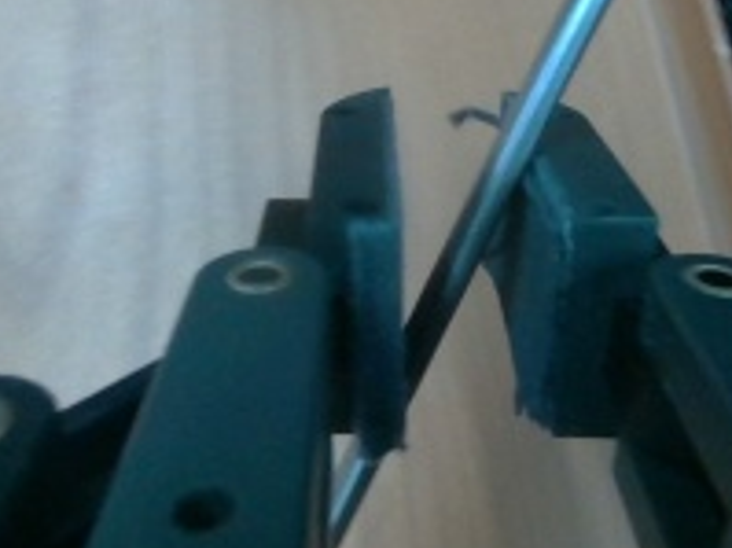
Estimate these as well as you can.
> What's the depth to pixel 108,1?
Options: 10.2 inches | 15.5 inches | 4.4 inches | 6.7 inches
6.7 inches
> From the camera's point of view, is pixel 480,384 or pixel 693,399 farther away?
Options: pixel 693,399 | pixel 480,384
pixel 480,384
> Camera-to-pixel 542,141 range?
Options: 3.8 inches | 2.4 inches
3.8 inches
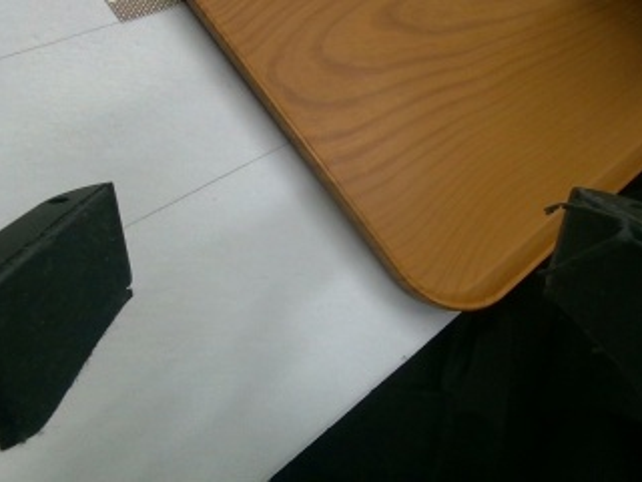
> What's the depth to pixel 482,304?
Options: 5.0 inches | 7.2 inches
7.2 inches
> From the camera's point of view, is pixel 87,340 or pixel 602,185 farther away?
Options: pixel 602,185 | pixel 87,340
pixel 602,185
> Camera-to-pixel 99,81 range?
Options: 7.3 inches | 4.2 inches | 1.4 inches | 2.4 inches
7.3 inches
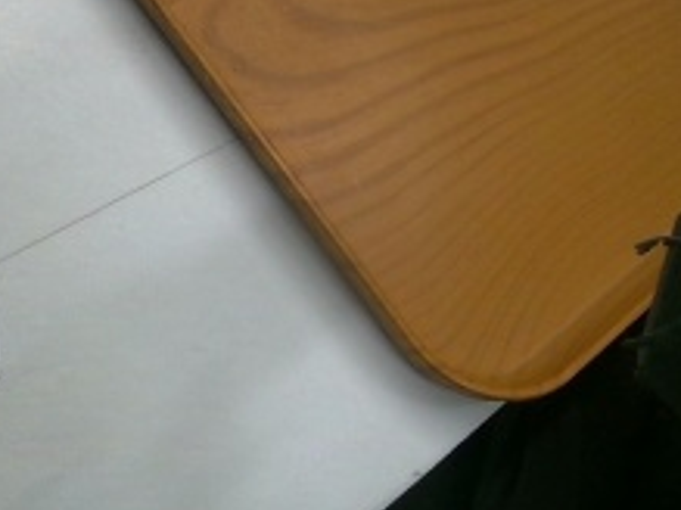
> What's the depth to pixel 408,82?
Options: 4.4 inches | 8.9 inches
8.9 inches
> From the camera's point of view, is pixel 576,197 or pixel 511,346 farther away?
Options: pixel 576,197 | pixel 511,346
pixel 576,197
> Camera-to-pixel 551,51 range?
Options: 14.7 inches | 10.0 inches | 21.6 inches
10.0 inches
